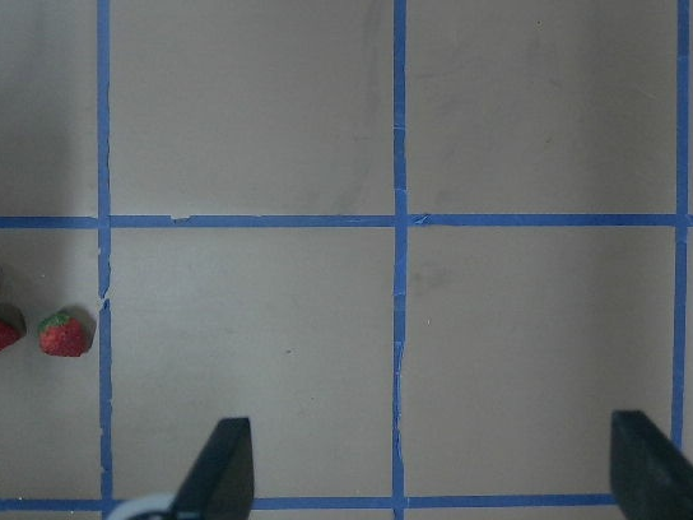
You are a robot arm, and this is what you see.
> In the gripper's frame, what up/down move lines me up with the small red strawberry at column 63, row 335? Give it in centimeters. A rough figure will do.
down 7 cm
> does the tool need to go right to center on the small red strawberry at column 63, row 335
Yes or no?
no
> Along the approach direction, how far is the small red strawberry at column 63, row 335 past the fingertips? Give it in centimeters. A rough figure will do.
30 cm
